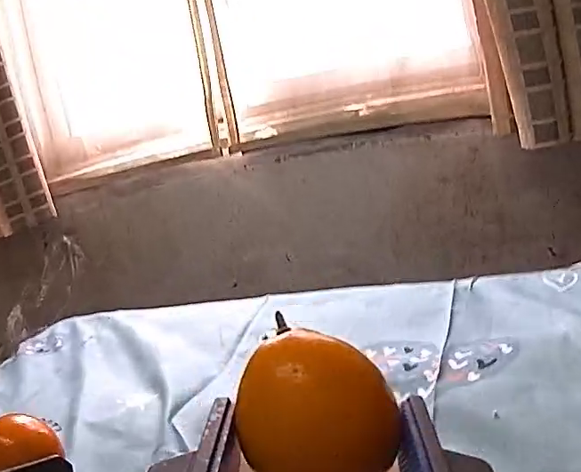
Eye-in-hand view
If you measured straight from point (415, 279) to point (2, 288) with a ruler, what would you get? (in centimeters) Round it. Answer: Around 113 centimeters.
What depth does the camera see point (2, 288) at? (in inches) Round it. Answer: Around 56 inches.
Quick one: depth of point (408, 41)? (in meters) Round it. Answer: Around 1.01 meters.
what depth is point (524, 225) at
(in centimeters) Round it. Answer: Around 104 centimeters.
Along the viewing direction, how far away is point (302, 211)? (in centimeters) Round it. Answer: Around 115 centimeters.
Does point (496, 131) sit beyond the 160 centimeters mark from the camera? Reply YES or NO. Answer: NO.
